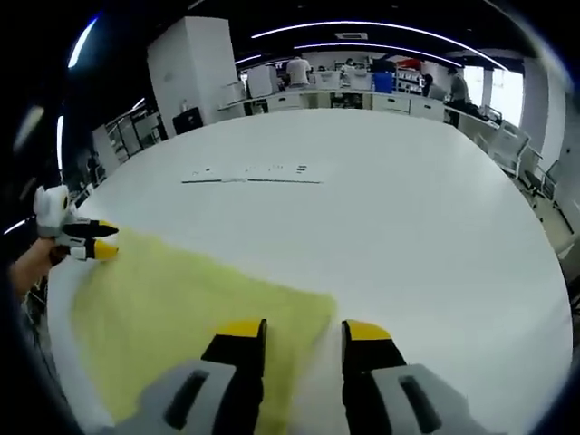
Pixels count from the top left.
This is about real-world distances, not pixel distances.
**Can you measure the spot at pixel 277,119 to the spot at pixel 354,190? Tell me briefly.**
About 21.2 inches, straight-line.

**Distance from camera: which is greater, the spot at pixel 277,119 or the spot at pixel 354,190? Answer in a sentence.**
It would be the spot at pixel 277,119.

**Please tell me the depth of the spot at pixel 443,272 as seen from the camera. Answer in a sentence.**
The camera is 5.2 inches from the spot at pixel 443,272.

